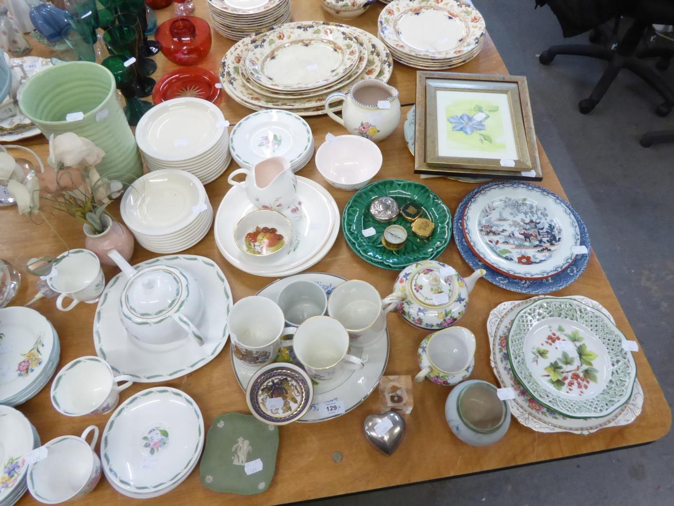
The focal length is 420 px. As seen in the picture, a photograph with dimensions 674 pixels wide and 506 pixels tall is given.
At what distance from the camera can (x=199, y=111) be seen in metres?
1.22

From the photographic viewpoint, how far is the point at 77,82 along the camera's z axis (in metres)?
1.00

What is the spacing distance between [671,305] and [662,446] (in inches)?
23.5

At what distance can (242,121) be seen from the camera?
4.05ft

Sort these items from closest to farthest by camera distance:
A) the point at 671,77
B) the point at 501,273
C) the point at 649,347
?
the point at 501,273 < the point at 649,347 < the point at 671,77

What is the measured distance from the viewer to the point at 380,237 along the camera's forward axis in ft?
3.52

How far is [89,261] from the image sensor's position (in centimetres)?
99

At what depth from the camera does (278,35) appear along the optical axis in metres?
1.40

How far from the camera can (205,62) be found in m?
1.44

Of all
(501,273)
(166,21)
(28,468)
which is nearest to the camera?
(28,468)

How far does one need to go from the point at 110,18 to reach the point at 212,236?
0.86 m

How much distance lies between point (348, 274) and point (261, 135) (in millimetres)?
509

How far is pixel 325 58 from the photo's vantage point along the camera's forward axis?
1378mm

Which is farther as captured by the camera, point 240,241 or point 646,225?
point 646,225

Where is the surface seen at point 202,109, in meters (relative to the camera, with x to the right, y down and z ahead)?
(-0.40, -0.42, 1.23)

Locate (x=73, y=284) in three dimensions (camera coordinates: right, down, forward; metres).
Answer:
(-0.61, 0.07, 0.97)

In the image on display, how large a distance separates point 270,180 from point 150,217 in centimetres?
32

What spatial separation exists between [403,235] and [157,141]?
73cm

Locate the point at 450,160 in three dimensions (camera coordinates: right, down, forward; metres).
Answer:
(0.29, -0.24, 1.07)

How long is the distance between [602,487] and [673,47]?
237 centimetres

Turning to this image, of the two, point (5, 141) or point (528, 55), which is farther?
point (528, 55)

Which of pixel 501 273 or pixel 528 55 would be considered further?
pixel 528 55

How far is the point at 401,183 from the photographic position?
3.75 ft
